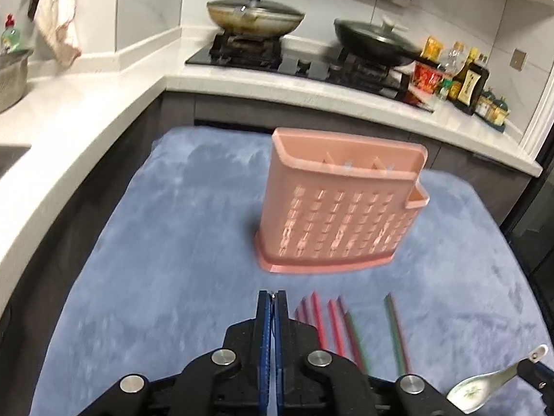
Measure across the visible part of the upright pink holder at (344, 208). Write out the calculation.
True size ≈ 16.3 cm
Edges: (335, 271), (353, 134)
Size in pixels = √((353 - 335)² + (271 - 134)²) = 138 px
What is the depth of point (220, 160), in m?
0.49
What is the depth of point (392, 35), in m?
0.80
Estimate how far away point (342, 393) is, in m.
0.06
